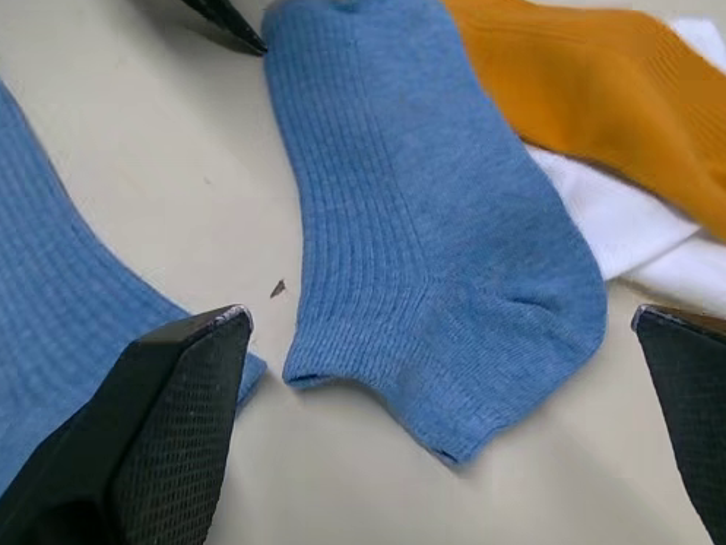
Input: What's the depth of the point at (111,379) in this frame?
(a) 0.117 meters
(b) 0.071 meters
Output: b
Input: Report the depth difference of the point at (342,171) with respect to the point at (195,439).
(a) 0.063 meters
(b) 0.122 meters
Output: b
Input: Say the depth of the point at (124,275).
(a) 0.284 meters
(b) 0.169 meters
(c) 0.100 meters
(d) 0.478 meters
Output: b
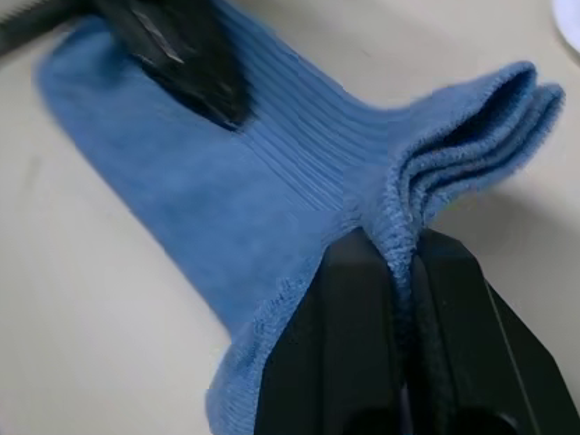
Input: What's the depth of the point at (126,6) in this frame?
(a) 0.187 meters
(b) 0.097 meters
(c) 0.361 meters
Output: a
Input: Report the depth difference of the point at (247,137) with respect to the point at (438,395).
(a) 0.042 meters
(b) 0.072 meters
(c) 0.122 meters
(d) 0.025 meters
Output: c
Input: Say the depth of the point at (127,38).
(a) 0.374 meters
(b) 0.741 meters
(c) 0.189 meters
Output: c
